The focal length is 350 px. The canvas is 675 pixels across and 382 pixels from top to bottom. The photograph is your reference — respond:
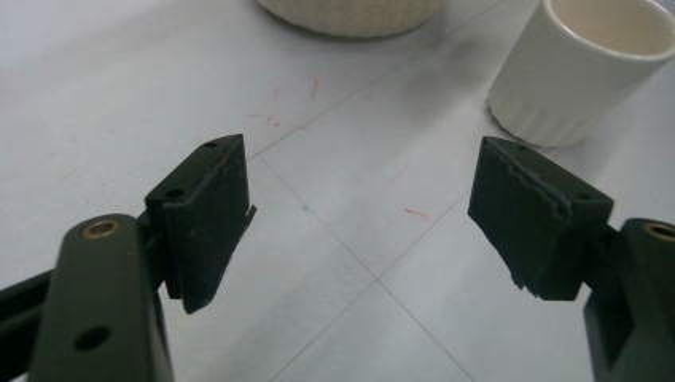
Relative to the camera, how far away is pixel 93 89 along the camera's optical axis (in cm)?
20.6

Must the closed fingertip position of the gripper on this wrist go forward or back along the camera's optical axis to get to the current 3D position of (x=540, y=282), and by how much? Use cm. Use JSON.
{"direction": "back", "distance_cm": 2.5}

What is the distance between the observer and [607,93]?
164 mm

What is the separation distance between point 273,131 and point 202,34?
0.334ft

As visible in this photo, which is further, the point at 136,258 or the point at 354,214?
the point at 354,214

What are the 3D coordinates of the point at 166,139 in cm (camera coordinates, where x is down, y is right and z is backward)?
(-2.9, -9.5, -19.2)

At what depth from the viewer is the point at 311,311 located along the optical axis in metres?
0.151

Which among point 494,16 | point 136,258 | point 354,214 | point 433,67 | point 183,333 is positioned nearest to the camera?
point 136,258

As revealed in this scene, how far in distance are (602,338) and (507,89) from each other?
0.523ft

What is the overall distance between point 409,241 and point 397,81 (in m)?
0.113

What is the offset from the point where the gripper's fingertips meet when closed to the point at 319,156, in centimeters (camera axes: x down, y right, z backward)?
(-1.5, -1.5, -8.6)

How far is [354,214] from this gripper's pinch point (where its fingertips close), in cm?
7.1

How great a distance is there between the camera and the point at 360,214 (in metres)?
0.177

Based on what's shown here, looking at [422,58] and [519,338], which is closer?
[519,338]

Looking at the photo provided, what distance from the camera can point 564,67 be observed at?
6.35 inches

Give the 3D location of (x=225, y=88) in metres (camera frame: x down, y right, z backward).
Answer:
(-0.064, -0.070, -0.215)

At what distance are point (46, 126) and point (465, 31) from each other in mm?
283

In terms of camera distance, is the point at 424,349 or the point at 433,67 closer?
the point at 424,349

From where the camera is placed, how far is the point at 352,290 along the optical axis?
0.516 ft

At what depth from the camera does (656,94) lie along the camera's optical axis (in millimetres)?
241

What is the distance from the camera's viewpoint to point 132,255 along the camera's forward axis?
2.66 inches

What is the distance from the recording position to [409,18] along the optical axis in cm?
22.5

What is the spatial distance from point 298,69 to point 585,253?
196mm

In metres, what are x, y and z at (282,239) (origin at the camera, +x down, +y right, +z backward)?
(0.023, -0.027, -0.167)

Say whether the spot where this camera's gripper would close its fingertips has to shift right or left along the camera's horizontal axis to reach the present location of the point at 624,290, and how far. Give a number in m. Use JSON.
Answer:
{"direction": "right", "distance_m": 0.049}

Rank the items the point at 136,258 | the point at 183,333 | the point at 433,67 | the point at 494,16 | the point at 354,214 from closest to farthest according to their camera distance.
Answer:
the point at 136,258 → the point at 183,333 → the point at 354,214 → the point at 433,67 → the point at 494,16

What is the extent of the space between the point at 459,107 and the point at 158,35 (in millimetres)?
209
